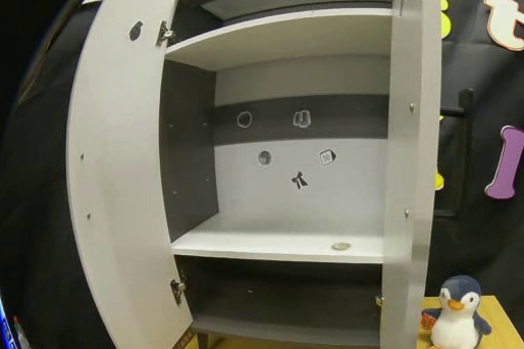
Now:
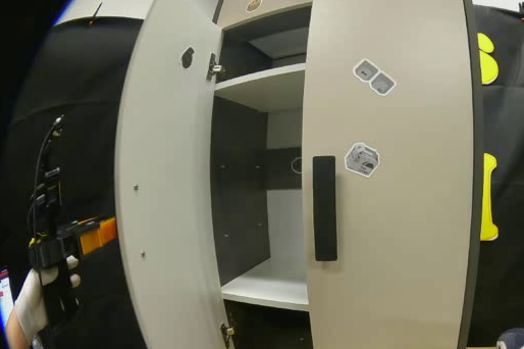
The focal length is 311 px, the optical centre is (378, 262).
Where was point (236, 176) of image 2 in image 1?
[183, 134]
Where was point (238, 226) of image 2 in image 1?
[185, 182]
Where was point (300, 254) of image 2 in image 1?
[249, 208]
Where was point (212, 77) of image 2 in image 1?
[162, 42]
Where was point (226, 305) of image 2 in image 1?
[177, 261]
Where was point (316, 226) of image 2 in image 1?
moved
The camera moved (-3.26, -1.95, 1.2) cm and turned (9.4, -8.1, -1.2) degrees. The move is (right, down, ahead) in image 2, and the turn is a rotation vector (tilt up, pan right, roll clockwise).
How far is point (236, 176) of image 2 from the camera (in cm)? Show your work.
Same point in image 1: (183, 134)
Lens distortion: too large to triangulate
Depth by eye ≈ 59.2 cm
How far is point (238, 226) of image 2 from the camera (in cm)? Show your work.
Same point in image 1: (185, 182)
Lens distortion: too large to triangulate
Depth by eye ≈ 63.2 cm
